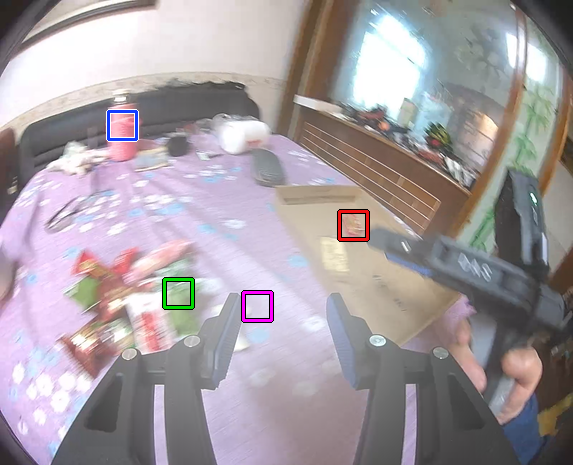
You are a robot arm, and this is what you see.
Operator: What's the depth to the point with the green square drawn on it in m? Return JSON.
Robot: {"estimate_m": 0.186}
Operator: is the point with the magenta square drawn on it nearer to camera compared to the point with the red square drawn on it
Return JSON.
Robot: {"estimate": true}
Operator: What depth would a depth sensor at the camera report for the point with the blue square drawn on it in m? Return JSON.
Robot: {"estimate_m": 0.362}
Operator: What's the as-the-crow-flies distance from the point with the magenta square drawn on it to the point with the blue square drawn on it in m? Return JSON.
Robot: {"estimate_m": 0.512}
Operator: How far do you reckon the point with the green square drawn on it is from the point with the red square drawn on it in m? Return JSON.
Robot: {"estimate_m": 0.284}
